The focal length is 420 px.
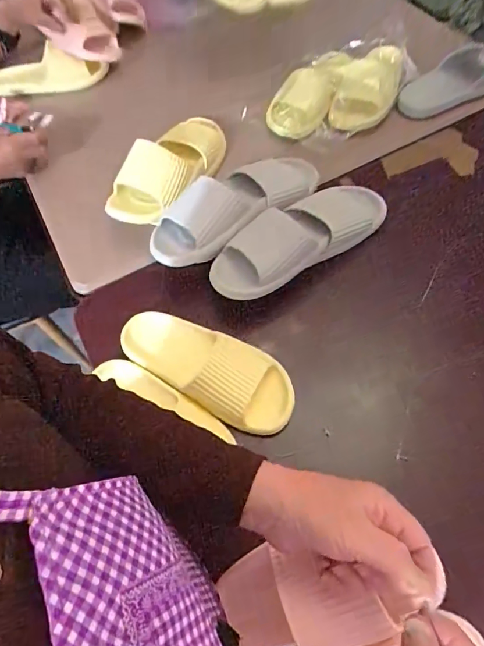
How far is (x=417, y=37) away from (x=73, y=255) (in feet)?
3.047

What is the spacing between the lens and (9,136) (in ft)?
2.265

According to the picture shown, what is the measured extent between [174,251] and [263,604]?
0.435 m

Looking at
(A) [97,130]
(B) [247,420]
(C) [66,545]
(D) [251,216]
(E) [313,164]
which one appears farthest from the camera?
(A) [97,130]

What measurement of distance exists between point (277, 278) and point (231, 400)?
0.179 meters

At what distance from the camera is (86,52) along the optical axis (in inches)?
33.35

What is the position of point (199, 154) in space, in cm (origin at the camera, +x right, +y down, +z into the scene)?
(-7.2, -28.9, 71.4)

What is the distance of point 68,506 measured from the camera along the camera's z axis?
0.193 meters

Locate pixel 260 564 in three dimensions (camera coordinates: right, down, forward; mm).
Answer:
(19, 239, 412)

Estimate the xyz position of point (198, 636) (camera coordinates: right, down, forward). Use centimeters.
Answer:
(-2.3, 16.3, 21.6)

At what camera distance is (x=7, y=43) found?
89.6 centimetres

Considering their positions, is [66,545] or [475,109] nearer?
[66,545]

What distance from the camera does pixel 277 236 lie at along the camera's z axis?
56.7 cm

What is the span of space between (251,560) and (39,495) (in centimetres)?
30.7

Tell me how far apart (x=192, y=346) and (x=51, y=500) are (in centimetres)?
37.5

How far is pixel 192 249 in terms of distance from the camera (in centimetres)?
58.7

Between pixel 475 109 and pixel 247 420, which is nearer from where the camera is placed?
pixel 247 420

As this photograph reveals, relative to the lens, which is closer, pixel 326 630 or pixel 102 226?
pixel 326 630

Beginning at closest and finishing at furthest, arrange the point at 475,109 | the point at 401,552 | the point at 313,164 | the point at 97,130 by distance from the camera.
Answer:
the point at 401,552 < the point at 313,164 < the point at 475,109 < the point at 97,130

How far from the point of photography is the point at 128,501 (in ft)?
0.749

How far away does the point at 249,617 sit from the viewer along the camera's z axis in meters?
0.399

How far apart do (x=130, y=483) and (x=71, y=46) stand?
923 mm

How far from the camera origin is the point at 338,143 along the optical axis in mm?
734
